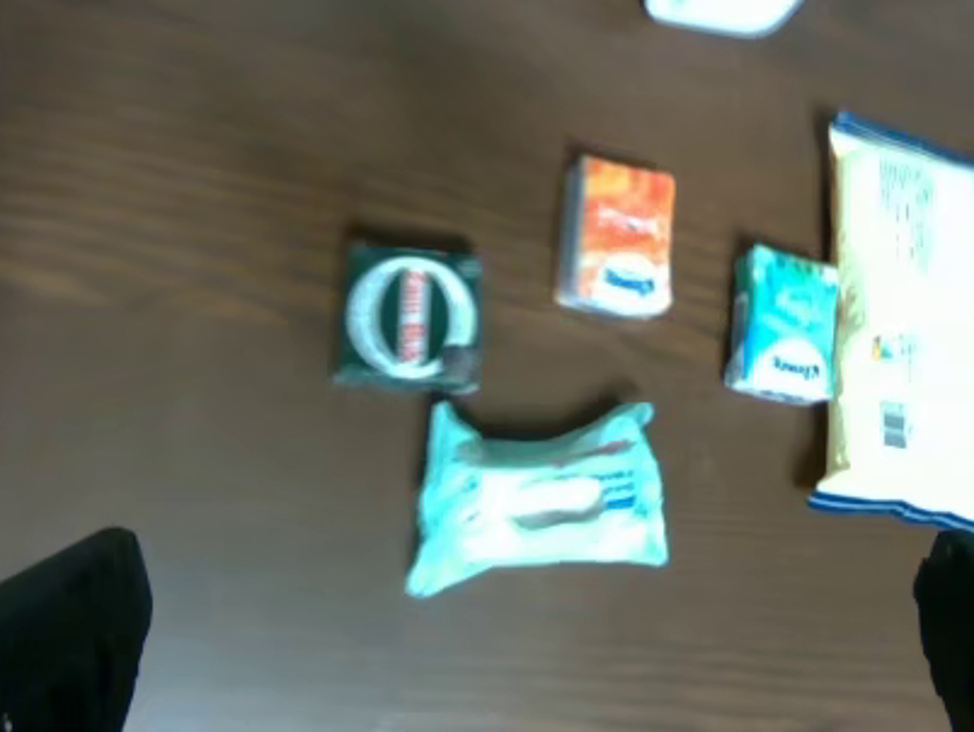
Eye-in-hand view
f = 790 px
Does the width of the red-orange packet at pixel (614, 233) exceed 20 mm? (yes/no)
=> Yes
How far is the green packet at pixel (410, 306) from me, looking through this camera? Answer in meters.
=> About 0.357 m
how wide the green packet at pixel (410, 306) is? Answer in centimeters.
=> About 6.1 cm
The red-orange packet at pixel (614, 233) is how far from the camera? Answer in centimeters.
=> About 38.5 cm
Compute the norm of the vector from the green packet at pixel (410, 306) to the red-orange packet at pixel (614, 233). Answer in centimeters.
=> About 10.5 cm
